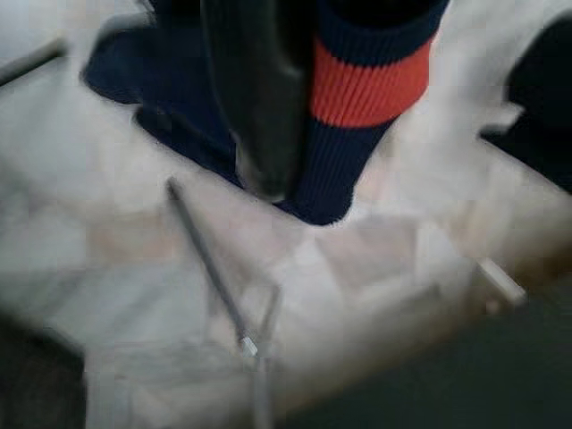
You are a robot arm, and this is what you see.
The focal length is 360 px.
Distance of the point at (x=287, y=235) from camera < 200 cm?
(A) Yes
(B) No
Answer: A
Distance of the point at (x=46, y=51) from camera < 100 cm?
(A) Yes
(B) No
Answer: A
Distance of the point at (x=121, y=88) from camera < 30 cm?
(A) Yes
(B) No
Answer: A
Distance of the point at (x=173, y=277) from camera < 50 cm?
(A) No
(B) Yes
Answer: A
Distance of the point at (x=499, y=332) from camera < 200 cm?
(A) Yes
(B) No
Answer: A
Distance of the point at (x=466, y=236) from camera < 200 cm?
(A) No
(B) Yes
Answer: B
